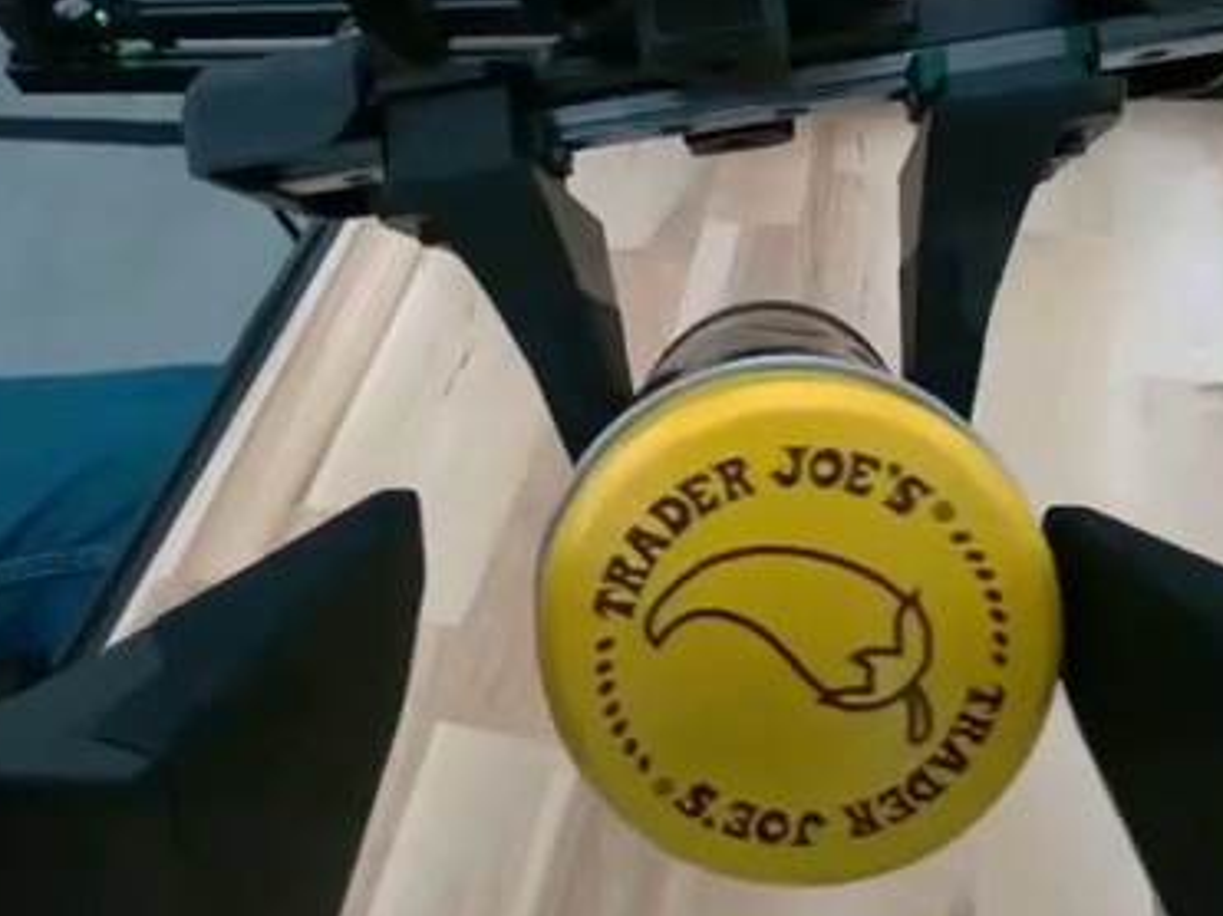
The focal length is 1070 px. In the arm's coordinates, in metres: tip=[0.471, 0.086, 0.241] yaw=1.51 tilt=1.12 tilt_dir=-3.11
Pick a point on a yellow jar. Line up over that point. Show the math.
Yellow jar: at (796, 624)
Going straight down, the gripper lands at: (741, 547)
Gap right in the image ≈ 0.005 m
Gap up in the image ≈ -0.014 m
Image right, in the arm's axes = (cos(yaw), sin(yaw)) = (cos(1.51), sin(1.51)) = (0.061, 0.998)
Image up, in the arm's axes = (-sin(yaw), cos(yaw)) = (-0.998, 0.061)
Move = gap right × image right + gap up × image up = 0.005 × (0.061, 0.998) + (-0.014) × (-0.998, 0.061) = (0.014, 0.004) m
Goal = tip + move = (0.471, 0.086) + (0.014, 0.004) = (0.485, 0.090) m
Distance to move = √(0.014² + 0.004²) = 0.015 m
Already lined up (within 0.02 m)? 0.015 < 0.02, so yes
